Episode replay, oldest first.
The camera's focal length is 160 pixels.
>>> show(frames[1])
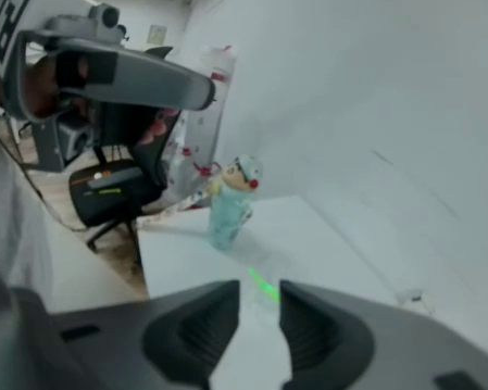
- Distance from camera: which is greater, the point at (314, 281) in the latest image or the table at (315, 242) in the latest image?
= table at (315, 242) in the latest image
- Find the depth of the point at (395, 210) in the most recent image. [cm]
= 38.6
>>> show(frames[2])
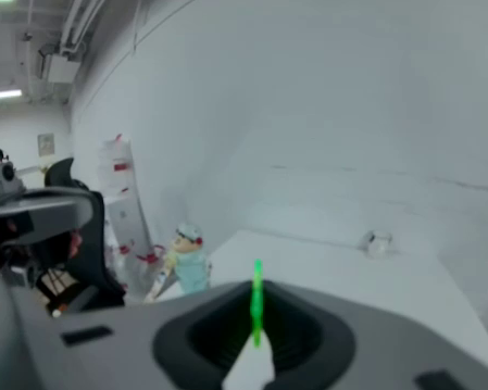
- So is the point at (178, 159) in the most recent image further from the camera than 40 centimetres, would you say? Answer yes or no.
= Yes.
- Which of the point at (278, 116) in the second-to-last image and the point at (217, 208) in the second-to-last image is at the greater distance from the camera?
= point at (278, 116) in the second-to-last image
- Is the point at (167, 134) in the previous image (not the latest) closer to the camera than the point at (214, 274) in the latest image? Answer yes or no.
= No.
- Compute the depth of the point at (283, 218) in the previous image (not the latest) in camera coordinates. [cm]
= 54.1
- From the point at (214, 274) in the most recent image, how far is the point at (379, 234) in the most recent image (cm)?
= 61.6
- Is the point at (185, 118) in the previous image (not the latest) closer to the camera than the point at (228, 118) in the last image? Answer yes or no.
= No.
